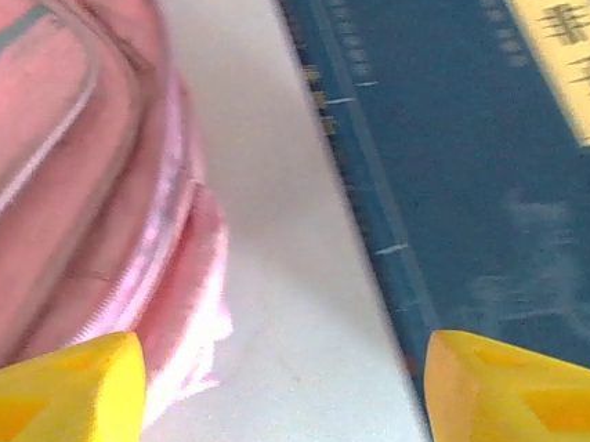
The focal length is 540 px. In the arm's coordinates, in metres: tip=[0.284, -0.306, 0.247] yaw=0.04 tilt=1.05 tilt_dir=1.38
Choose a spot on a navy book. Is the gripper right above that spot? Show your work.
Navy book: at (503, 111)
Where the gripper would land: (143, 424)
Error right in the picture ≈ 0.093 m
Error up in the picture ≈ 0.093 m
Picture right, in the arm's axes = (cos(yaw), sin(yaw)) = (cos(0.04), sin(0.04)) = (0.999, 0.040)
Picture up, in the arm's axes = (-sin(yaw), cos(yaw)) = (-0.040, 0.999)
Move = error right · picture right + error up · picture up = 0.093 · (0.999, 0.040) + 0.093 · (-0.040, 0.999) = (0.089, 0.097) m
New position = tip + move = (0.284, -0.306) + (0.089, 0.097) = (0.373, -0.209) m
Distance to move = √(0.089² + 0.097²) = 0.132 m
Lined up (within 0.02 m)? 0.132 ≥ 0.02, so no
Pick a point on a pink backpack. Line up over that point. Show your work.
Pink backpack: at (24, 210)
Where the gripper would land: (143, 424)
Error right in the picture ≈ -0.064 m
Error up in the picture ≈ 0.088 m
Picture right, in the arm's axes = (cos(yaw), sin(yaw)) = (cos(0.04), sin(0.04)) = (0.999, 0.040)
Picture up, in the arm's axes = (-sin(yaw), cos(yaw)) = (-0.040, 0.999)
Move = error right · picture right + error up · picture up = -0.064 · (0.999, 0.040) + 0.088 · (-0.040, 0.999) = (-0.067, 0.085) m
New position = tip + move = (0.284, -0.306) + (-0.067, 0.085) = (0.217, -0.221) m
Distance to move = √((-0.067)² + 0.085²) = 0.108 m
Lined up already (within 0.02 m)? 0.108 ≥ 0.02, so no
